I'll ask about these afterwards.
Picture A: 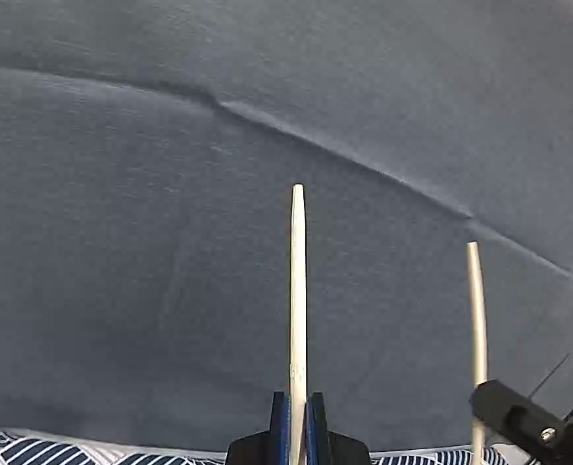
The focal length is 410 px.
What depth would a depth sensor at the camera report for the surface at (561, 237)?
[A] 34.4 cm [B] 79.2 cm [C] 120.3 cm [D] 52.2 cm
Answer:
A
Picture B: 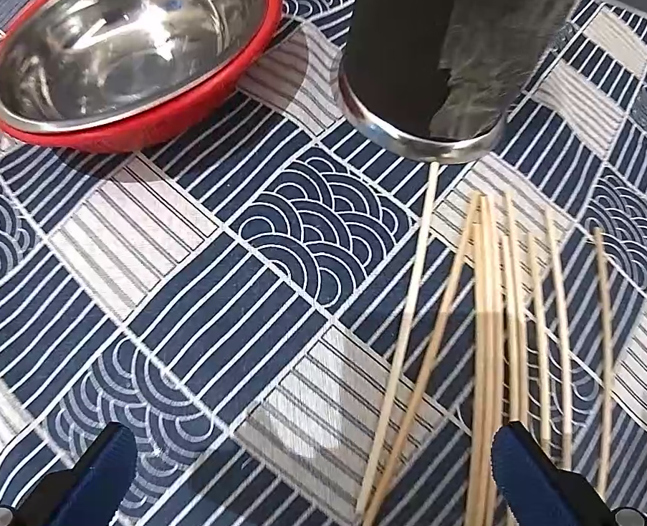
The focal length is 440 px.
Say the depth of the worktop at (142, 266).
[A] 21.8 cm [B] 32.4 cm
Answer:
A
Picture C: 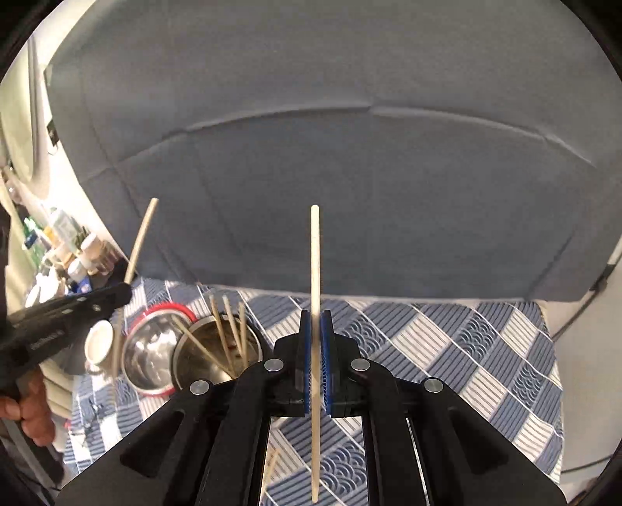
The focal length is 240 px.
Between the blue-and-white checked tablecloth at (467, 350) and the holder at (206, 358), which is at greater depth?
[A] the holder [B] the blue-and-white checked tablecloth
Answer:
B
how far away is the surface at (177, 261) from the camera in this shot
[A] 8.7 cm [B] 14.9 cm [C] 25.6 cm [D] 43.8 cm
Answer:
D
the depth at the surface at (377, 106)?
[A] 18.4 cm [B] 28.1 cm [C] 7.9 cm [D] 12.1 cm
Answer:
A
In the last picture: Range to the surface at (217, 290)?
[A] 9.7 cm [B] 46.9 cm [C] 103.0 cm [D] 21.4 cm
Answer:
B
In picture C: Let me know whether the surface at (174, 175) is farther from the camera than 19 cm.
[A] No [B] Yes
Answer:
B
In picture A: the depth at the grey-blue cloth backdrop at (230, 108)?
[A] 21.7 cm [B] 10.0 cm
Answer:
A
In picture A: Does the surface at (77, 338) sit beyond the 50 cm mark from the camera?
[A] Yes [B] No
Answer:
B
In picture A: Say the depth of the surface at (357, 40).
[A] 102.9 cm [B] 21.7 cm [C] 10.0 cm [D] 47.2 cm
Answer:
B
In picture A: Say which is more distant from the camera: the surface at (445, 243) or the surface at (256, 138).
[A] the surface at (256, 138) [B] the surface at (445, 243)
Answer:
B
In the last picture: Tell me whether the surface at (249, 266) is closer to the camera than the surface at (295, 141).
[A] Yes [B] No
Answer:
B
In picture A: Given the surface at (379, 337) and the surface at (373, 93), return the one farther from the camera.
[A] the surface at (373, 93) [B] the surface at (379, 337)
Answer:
B
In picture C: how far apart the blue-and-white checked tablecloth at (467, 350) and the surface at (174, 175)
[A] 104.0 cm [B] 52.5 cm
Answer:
B
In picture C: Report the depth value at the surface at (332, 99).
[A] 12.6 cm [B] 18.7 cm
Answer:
B
